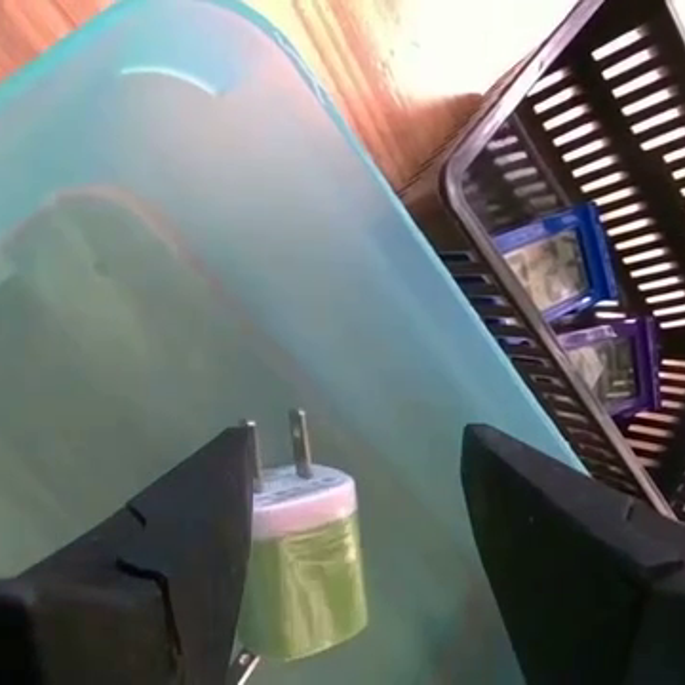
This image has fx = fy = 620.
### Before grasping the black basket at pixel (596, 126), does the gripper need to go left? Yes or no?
No.

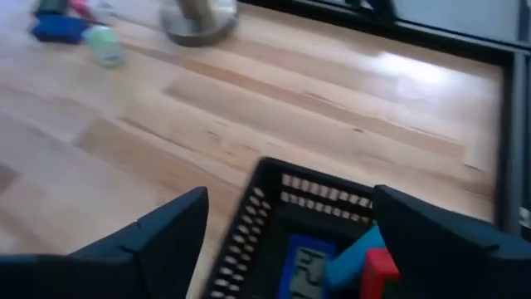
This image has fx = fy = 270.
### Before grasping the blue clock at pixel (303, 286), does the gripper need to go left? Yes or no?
No.

